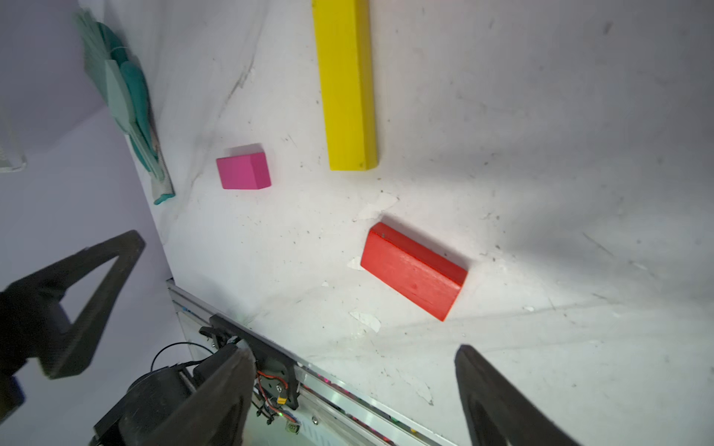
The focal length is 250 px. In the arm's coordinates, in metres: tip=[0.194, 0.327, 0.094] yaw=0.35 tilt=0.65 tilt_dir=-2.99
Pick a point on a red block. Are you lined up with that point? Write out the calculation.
Red block: at (427, 279)
Spot straight below the gripper: (422, 279)
Gap right in the picture ≈ 0.003 m
Gap up in the picture ≈ 0.001 m
Picture right, in the arm's axes = (cos(yaw), sin(yaw)) = (cos(0.35), sin(0.35)) = (0.939, 0.343)
Picture up, in the arm's axes = (-sin(yaw), cos(yaw)) = (-0.343, 0.939)
Move = gap right × picture right + gap up × picture up = 0.003 × (0.939, 0.343) + 0.001 × (-0.343, 0.939) = (0.002, 0.002) m
Target = tip + move = (0.194, 0.327) + (0.002, 0.002) = (0.196, 0.329) m
Length of the move = √(0.002² + 0.002²) = 0.003 m
Lined up (within 0.02 m)? 0.003 < 0.02, so yes
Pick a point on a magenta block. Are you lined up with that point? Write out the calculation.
Magenta block: at (241, 171)
Spot straight below the gripper: (422, 279)
Gap right in the picture ≈ -0.168 m
Gap up in the picture ≈ 0.042 m
Picture right, in the arm's axes = (cos(yaw), sin(yaw)) = (cos(0.35), sin(0.35)) = (0.939, 0.343)
Picture up, in the arm's axes = (-sin(yaw), cos(yaw)) = (-0.343, 0.939)
Move = gap right × picture right + gap up × picture up = -0.168 × (0.939, 0.343) + 0.042 × (-0.343, 0.939) = (-0.172, -0.018) m
Target = tip + move = (0.194, 0.327) + (-0.172, -0.018) = (0.022, 0.309) m
Length of the move = √((-0.172)² + (-0.018)²) = 0.173 m
Lined up (within 0.02 m)? 0.173 ≥ 0.02, so no
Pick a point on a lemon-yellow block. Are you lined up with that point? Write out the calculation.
Lemon-yellow block: at (343, 41)
Spot straight below the gripper: (422, 279)
Gap right in the picture ≈ -0.053 m
Gap up in the picture ≈ 0.117 m
Picture right, in the arm's axes = (cos(yaw), sin(yaw)) = (cos(0.35), sin(0.35)) = (0.939, 0.343)
Picture up, in the arm's axes = (-sin(yaw), cos(yaw)) = (-0.343, 0.939)
Move = gap right × picture right + gap up × picture up = -0.053 × (0.939, 0.343) + 0.117 × (-0.343, 0.939) = (-0.090, 0.092) m
Target = tip + move = (0.194, 0.327) + (-0.090, 0.092) = (0.104, 0.419) m
Length of the move = √((-0.090)² + 0.092²) = 0.129 m
Lined up (within 0.02 m)? 0.129 ≥ 0.02, so no
